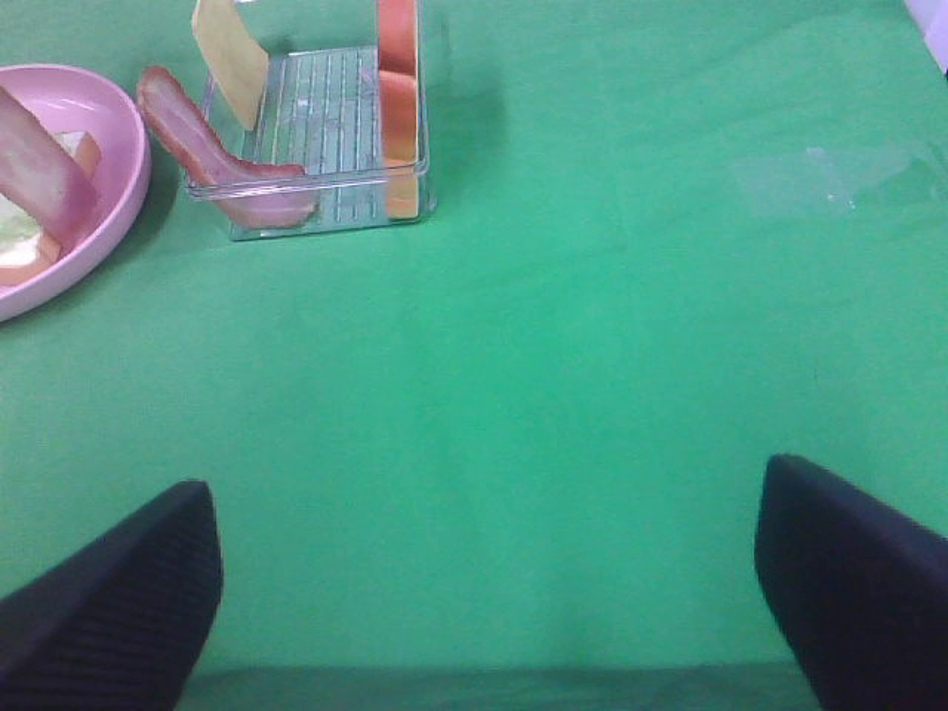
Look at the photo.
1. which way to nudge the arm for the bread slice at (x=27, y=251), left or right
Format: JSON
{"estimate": "left"}
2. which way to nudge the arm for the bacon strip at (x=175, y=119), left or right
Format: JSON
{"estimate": "left"}
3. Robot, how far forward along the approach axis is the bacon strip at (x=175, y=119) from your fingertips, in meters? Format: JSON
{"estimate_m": 0.305}
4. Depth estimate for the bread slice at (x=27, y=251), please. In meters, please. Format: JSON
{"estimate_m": 0.408}
